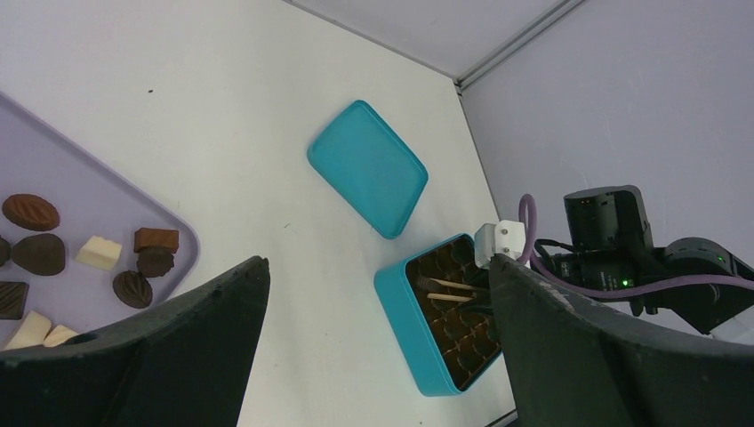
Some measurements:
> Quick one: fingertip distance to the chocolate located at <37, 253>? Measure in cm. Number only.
29.0
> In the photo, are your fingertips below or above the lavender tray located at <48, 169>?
below
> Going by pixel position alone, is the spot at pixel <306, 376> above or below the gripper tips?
below
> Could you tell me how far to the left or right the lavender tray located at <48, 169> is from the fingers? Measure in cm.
left 28.4
